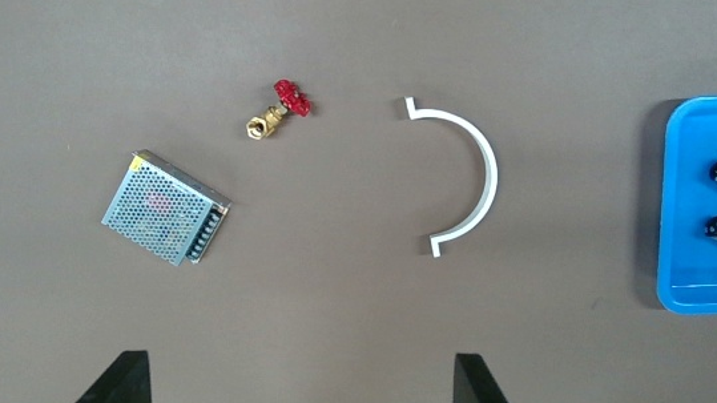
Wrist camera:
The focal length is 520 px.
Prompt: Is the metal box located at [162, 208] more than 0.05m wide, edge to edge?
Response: yep

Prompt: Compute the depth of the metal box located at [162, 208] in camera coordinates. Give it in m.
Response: about 0.632m

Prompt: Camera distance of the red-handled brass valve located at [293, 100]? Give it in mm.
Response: about 587mm

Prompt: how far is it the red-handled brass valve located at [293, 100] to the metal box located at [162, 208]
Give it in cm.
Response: about 21.1cm

